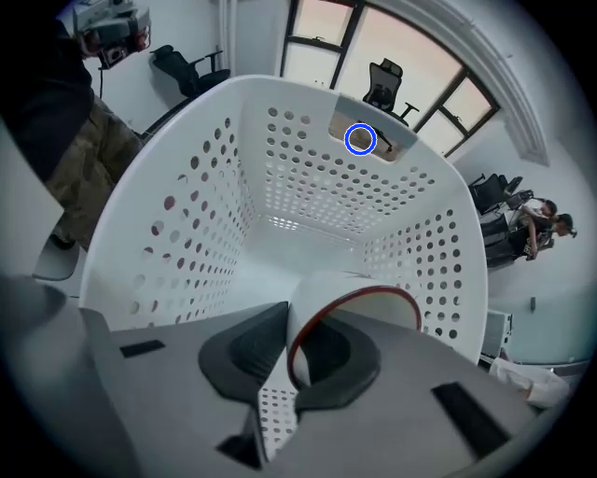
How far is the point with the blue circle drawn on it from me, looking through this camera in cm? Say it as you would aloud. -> one hundred sixty-four centimetres
